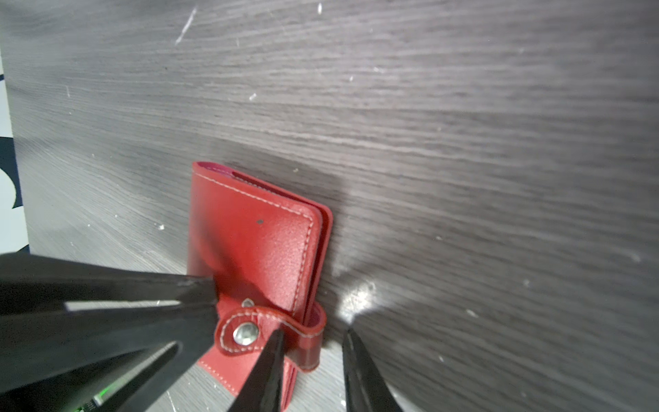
I need the actual distance from the surface at (444, 232) to the surface at (345, 36), not the on-screen one. -> 2.8 inches
The surface at (85, 100) nearer to the lens than the surface at (345, 36)? -> no
Looking at this photo, what's the depth of the surface at (568, 260)? -> 2.4 inches
How far off is the surface at (444, 232) from whoever took this picture? -> 2.9 inches
So how far away from us is the surface at (467, 24) in this picture? -> 2.5 inches
What distance is the surface at (553, 247) from the camera at? -> 2.4 inches
What distance is there between the surface at (568, 260) and the surface at (85, 100)? -> 12.3 inches
